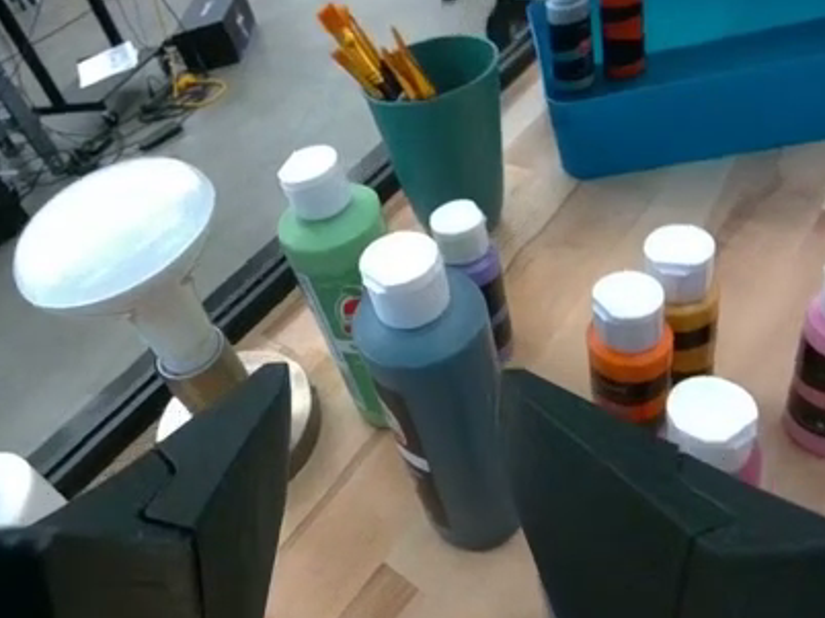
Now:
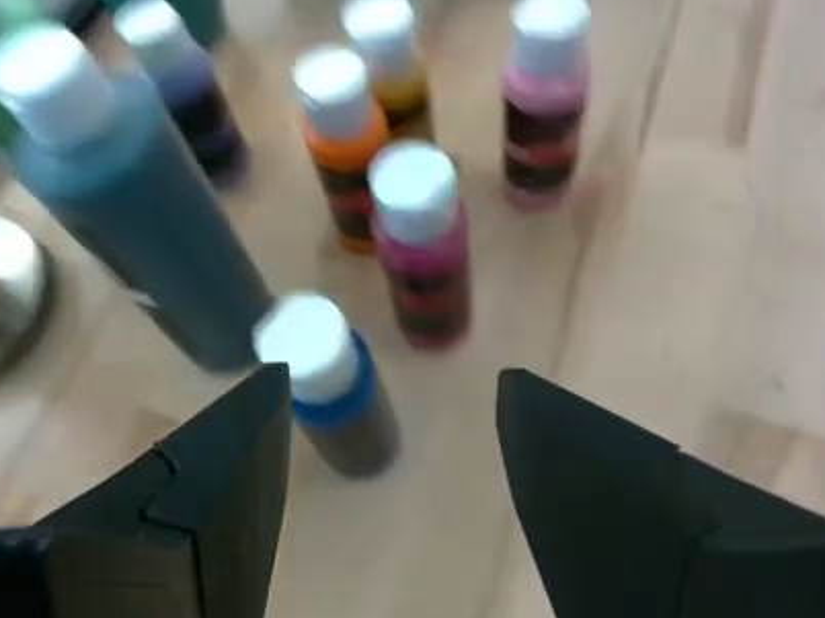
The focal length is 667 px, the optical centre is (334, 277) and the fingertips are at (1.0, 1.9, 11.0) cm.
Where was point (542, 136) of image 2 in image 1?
out of view
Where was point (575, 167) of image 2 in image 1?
out of view
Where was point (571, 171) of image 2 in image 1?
out of view
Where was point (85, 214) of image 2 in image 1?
[402, 384]
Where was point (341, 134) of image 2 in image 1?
[627, 347]
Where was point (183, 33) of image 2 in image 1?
[483, 234]
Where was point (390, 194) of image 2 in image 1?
[687, 421]
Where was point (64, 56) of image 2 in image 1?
[424, 258]
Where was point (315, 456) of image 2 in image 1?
out of view
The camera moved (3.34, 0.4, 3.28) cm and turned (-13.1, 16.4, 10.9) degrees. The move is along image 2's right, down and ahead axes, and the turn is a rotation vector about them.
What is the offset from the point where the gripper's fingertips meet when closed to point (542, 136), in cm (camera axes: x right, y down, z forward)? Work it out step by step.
In image 1: out of view, so can't triangulate
Depth ≈ 26.9 cm
Right of the camera = (x - centre x) × depth / focal length = (542 - 334) × 26.9 / 667 = 8.4 cm
Down from the camera = (y - centre y) × depth / focal length = (136 - 277) × 26.9 / 667 = -5.7 cm
From the fingertips = (right, down, depth) - fingertips = (8.4, -5.7, 26.9) - (1.0, 1.9, 11.0) = (7.4, -7.6, 15.9) cm
Between the fingers? no
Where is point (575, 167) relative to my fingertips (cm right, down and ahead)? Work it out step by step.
In image 1: out of view, so can't triangulate
Depth ≈ 29.5 cm
Right of the camera = (x - centre x) × depth / focal length = (575 - 334) × 29.5 / 667 = 10.7 cm
Down from the camera = (y - centre y) × depth / focal length = (167 - 277) × 29.5 / 667 = -4.9 cm
From the fingertips = (right, down, depth) - fingertips = (10.7, -4.9, 29.5) - (1.0, 1.9, 11.0) = (9.7, -6.8, 18.5) cm
Between the fingers? no
